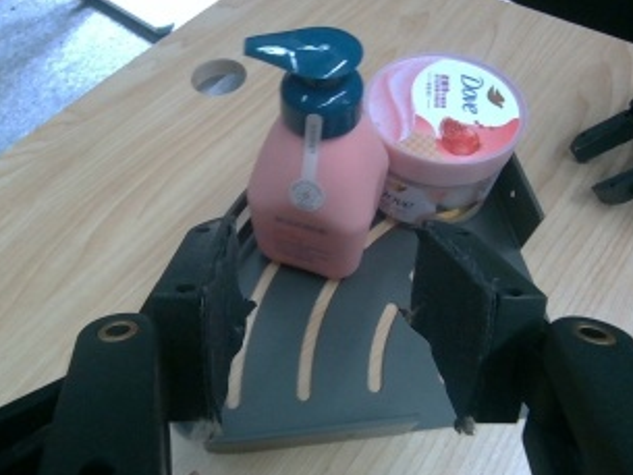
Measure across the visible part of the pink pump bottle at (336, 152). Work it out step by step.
Actual size ≈ 6.5 cm
Edges: (259, 154), (384, 152)
Apparent size = √((384 - 259)² + (154 - 152)²) = 125 px
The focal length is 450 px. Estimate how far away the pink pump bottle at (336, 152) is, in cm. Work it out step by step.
Distance from the camera = focal length · actual size / apparent size = 450 · 6.5 / 125 = 23.4 cm
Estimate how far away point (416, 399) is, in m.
0.251
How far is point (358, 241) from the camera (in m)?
0.246
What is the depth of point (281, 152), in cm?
21.8
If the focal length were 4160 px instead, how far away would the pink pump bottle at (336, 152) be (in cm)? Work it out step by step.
Distance from the camera = focal length · actual size / apparent size = 4160 · 6.5 / 125 = 216.3 cm
